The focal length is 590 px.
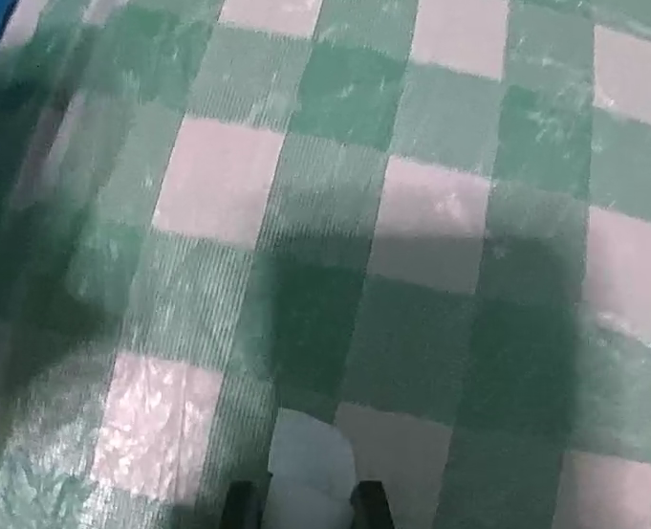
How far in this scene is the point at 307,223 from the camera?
161 millimetres

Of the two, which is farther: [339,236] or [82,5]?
[82,5]

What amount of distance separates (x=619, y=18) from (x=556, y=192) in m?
0.078

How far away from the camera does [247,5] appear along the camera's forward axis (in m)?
0.178

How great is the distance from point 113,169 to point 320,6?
8.4 cm

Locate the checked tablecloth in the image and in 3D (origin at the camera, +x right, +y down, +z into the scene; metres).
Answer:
(520, 118), at (0.059, -0.045, 0.169)

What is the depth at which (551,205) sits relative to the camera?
0.527ft

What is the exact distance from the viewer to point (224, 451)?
0.466ft

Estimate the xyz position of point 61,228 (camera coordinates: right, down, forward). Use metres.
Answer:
(-0.075, -0.012, 0.157)

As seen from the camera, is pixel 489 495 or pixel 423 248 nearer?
pixel 489 495

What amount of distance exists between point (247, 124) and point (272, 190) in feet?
0.073

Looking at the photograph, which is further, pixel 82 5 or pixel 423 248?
pixel 82 5

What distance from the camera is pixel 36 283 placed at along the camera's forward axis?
0.499 ft

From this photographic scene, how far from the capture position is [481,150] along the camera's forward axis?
0.545ft

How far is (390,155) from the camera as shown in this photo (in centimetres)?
16.6

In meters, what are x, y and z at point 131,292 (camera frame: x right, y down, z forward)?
(-0.052, 0.007, 0.153)

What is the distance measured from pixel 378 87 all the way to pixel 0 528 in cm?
16.7

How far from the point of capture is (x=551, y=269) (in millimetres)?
155
